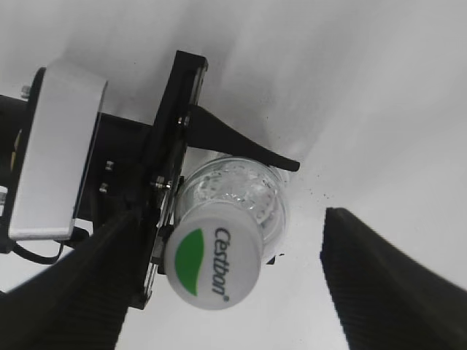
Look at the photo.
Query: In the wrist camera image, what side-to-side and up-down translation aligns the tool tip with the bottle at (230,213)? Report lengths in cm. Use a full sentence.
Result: Getting the TCP in line with the bottle at (230,213) takes 0.0 centimeters left and 1.2 centimeters up.
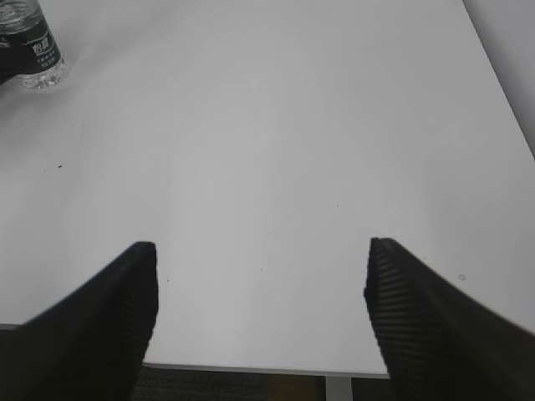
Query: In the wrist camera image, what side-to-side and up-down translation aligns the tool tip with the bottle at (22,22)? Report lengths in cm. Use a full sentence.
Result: Getting the TCP in line with the bottle at (22,22) takes 24.0 centimeters left and 5.0 centimeters up.
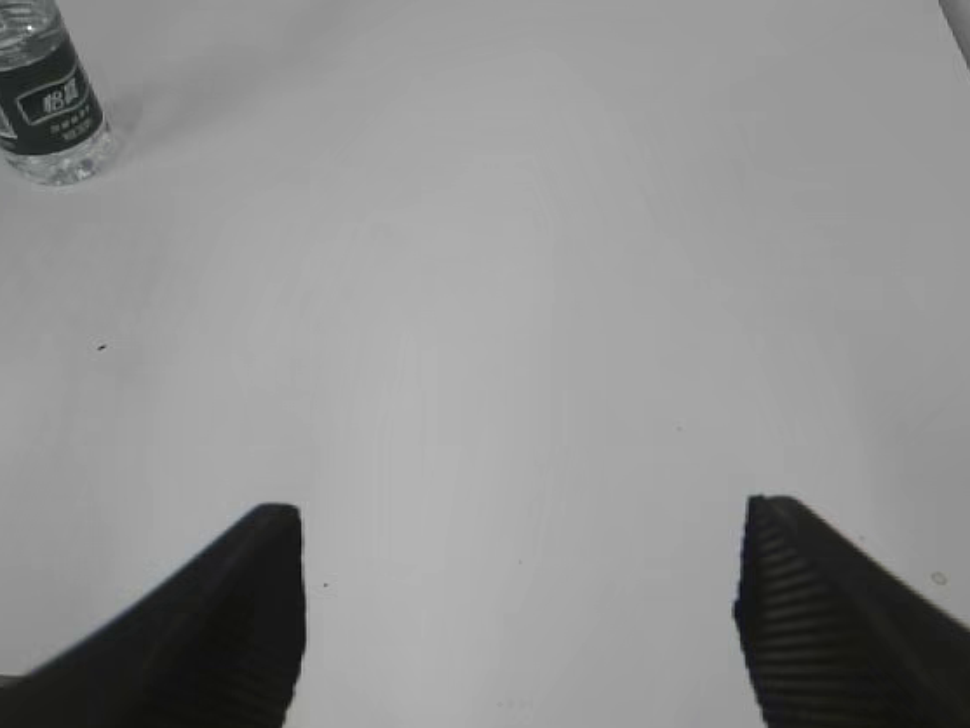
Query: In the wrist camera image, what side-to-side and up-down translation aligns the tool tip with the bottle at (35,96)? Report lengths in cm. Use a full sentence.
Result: Getting the TCP in line with the bottle at (35,96) takes 24.4 centimeters left and 2.6 centimeters up.
